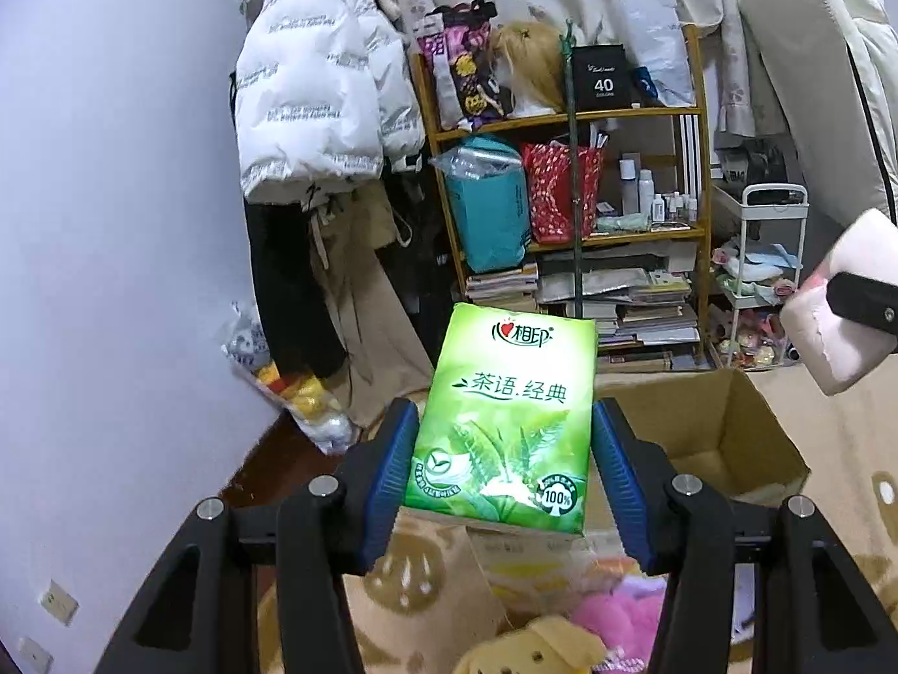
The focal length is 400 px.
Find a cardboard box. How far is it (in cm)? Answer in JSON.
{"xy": [714, 424], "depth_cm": 36.1}
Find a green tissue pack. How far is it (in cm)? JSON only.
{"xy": [501, 454], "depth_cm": 10.3}
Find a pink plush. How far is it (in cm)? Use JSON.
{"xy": [620, 619], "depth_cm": 20.6}
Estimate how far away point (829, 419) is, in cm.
35.6
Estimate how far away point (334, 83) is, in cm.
60.0
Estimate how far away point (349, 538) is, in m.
0.062
